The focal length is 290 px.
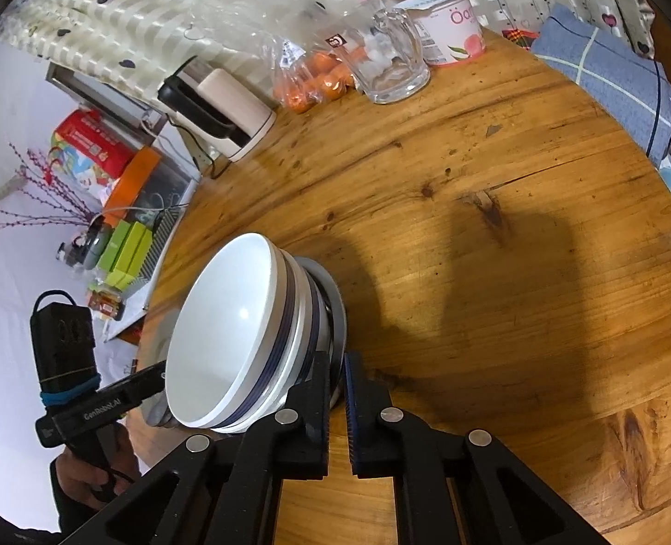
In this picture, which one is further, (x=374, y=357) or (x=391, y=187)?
(x=391, y=187)

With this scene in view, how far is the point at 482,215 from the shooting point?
0.153 meters

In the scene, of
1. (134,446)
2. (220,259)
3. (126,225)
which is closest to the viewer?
(220,259)

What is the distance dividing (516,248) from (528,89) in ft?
0.547

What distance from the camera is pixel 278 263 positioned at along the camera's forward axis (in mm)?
124

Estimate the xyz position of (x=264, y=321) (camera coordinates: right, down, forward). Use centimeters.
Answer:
(-2.7, 1.9, 10.6)

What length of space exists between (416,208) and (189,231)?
1.634ft

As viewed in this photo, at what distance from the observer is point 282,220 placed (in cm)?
29.6

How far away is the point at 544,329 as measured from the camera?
0.346ft

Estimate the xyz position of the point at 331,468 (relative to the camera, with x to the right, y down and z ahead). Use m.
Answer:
(-0.002, 0.114, 0.138)

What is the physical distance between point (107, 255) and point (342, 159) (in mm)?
699

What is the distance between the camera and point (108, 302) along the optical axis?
718mm

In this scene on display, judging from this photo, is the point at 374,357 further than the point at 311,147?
No

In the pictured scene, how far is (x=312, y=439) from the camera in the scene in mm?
69

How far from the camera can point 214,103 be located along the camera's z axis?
1.418 ft

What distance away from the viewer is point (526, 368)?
0.104 meters

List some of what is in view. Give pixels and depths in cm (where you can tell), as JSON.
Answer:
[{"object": "blue cloth", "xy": [608, 78]}, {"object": "yoghurt tub", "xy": [447, 27]}, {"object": "small grey plate", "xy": [337, 314], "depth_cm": 13.6}]

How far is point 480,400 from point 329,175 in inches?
9.55
